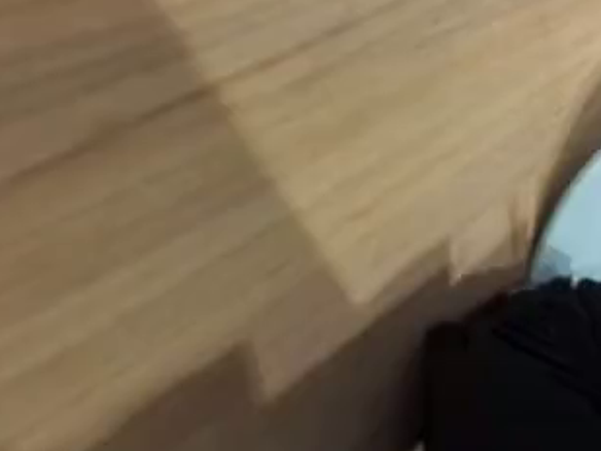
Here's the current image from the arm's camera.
1. Report the depth value at the spot at pixel 183,47. Report lengths in mm.
86 millimetres
2. Answer this for the image: the spot at pixel 428,242 closer to the camera than the spot at pixel 269,411? Return a boolean.
False
3. For this photo, is the spot at pixel 522,102 or the spot at pixel 255,65 closer to the camera?
The spot at pixel 255,65
4. The spot at pixel 183,47 and the spot at pixel 255,65: distance (mm)?
12 millimetres
5. distance from the spot at pixel 539,127 to the spot at pixel 428,242 (mm)?
50 millimetres
6. How far into the scene is the spot at pixel 65,329, counting from the camera (mm)?
85 millimetres
7. Please report the distance between the lens and the spot at pixel 539,127. Report lengths in mm.
171 millimetres
8. Estimate how far the spot at pixel 65,329 lies from the spot at pixel 269,411 in the physical scene. Report lengths in mm.
44 millimetres
